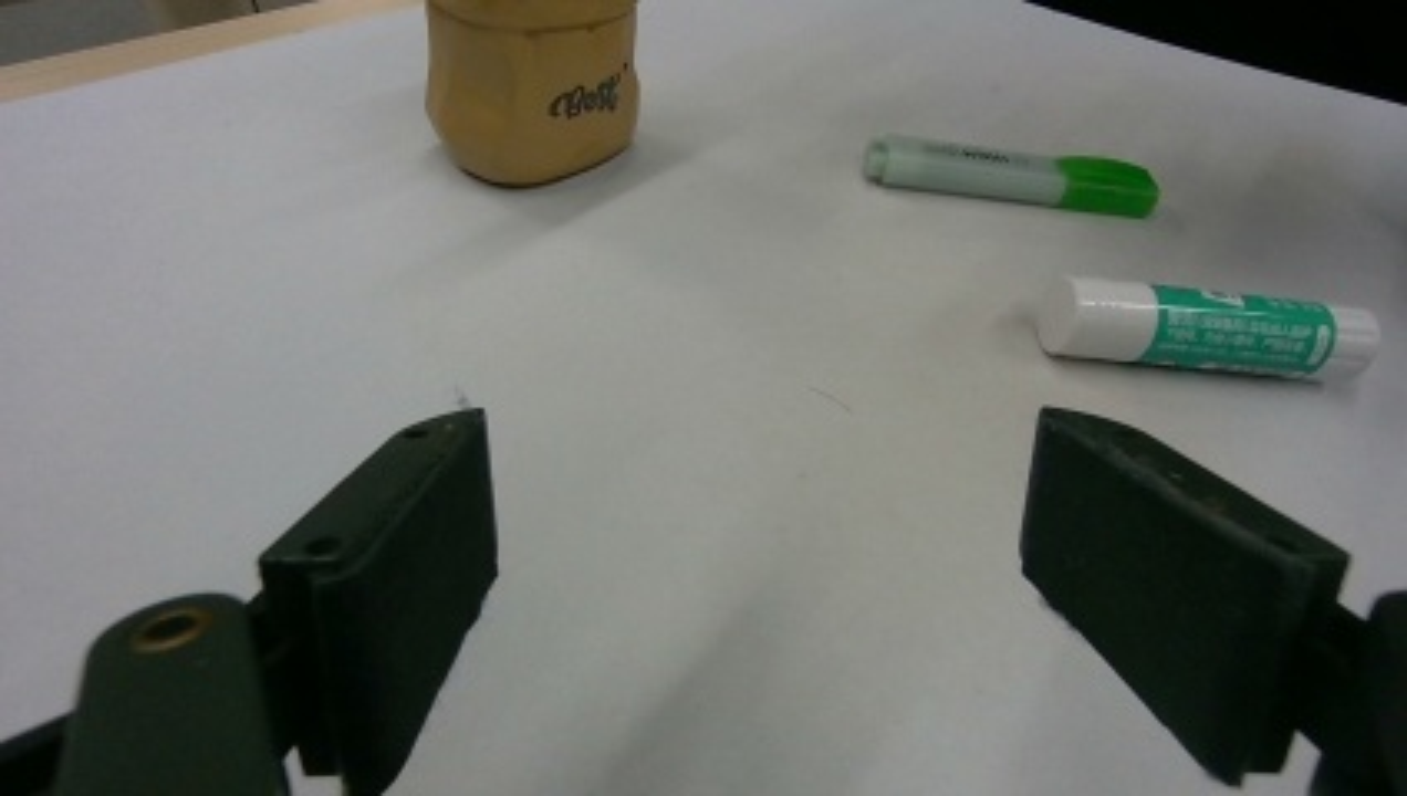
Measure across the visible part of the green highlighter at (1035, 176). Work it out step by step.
Actual size ≈ 12.1 cm
Endpoints: (868, 156), (1158, 192)
Apparent size = √((1158 - 868)² + (192 - 156)²) = 292 px
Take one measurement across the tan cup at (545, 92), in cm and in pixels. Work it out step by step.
Actual size ≈ 8.0 cm
Endpoints: (426, 92), (638, 92)
Apparent size = 638 - 426 = 212 px
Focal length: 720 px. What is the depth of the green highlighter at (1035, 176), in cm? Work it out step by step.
Depth = focal length · actual size / apparent size = 720 · 12.1 / 292 = 29.8 cm
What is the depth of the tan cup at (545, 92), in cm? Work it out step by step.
Depth = focal length · actual size / apparent size = 720 · 8.0 / 212 = 27.2 cm
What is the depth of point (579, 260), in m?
0.252
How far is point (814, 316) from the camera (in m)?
0.241
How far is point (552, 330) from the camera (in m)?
0.226
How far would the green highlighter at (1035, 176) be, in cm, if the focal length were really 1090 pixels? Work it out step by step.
Depth = focal length · actual size / apparent size = 1090 · 12.1 / 292 = 45.2 cm
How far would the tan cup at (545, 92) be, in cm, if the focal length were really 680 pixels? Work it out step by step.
Depth = focal length · actual size / apparent size = 680 · 8.0 / 212 = 25.7 cm
